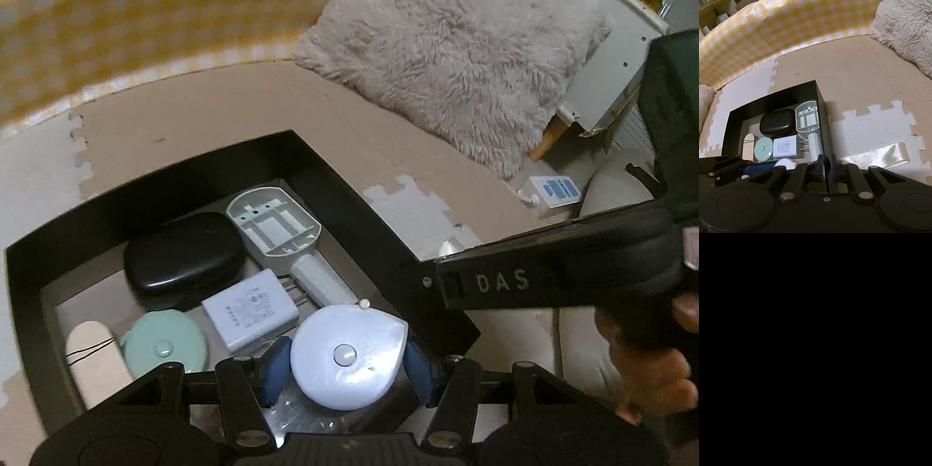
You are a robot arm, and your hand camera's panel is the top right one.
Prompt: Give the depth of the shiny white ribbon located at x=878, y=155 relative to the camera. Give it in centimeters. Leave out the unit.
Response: 18.1

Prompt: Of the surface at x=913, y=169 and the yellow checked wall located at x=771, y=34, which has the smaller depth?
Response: surface at x=913, y=169

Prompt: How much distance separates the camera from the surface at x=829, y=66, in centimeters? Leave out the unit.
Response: 32.1

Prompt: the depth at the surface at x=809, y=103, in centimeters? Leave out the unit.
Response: 24.6

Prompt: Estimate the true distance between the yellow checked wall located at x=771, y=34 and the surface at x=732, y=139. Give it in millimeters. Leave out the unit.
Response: 319

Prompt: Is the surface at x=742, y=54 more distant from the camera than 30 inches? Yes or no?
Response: no

